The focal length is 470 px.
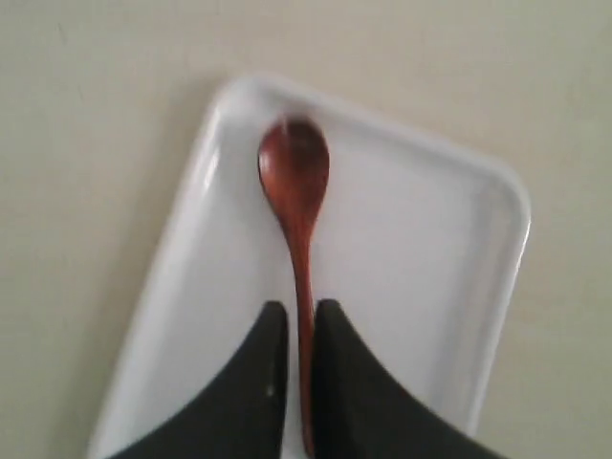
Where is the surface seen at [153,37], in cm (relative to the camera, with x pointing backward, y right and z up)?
(-29.1, -9.2, 10.5)

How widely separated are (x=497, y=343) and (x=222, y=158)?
196mm

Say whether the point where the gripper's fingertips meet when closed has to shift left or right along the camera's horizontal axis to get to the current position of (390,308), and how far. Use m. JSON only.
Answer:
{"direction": "right", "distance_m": 0.052}

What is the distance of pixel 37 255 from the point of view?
28.5 centimetres

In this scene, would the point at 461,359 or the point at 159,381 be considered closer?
the point at 159,381

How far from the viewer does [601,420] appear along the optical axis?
27.1 cm

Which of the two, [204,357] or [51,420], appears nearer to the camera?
[204,357]

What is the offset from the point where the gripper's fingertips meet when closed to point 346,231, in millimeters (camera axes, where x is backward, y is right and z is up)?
(-164, 27, 18)

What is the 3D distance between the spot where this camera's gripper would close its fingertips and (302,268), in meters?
0.155

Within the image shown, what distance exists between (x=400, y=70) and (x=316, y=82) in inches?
2.02

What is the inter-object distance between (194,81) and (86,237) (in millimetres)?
115

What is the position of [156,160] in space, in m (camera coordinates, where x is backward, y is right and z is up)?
(-0.288, -0.089, 0.030)

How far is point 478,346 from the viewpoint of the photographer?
0.276 meters

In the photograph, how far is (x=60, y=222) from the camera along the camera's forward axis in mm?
286

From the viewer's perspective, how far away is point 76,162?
0.288m

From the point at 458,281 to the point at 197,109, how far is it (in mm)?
189

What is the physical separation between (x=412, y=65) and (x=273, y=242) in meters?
0.137

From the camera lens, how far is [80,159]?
288 millimetres

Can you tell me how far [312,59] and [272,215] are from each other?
0.324 feet

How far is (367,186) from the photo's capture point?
0.286m

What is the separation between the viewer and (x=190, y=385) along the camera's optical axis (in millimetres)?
78

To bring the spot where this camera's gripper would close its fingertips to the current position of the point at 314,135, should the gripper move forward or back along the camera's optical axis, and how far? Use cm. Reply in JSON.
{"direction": "forward", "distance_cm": 15.3}

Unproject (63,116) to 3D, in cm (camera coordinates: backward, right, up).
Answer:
(-28.9, -14.6, 5.7)

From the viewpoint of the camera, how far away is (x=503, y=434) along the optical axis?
6.6cm

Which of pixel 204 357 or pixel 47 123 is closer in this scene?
pixel 204 357
